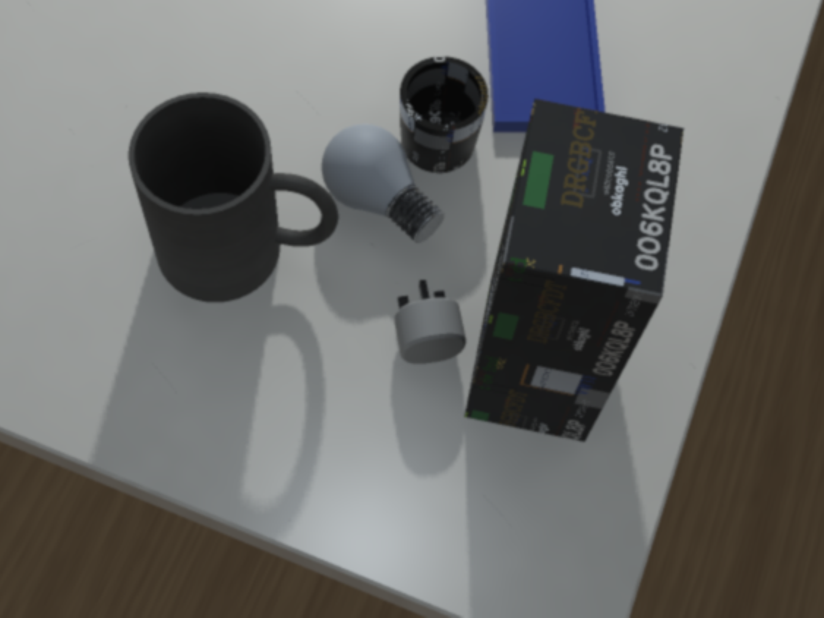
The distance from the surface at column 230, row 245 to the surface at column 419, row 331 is 12cm.
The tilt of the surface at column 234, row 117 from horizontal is 90 deg.
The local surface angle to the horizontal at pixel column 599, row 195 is 0 deg.
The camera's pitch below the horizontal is 66 deg.
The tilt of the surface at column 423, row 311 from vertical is 83 deg.
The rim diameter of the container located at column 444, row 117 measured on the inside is 5cm.
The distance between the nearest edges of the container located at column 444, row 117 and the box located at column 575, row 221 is 8cm.
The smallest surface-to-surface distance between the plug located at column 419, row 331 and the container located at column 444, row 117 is 9cm.
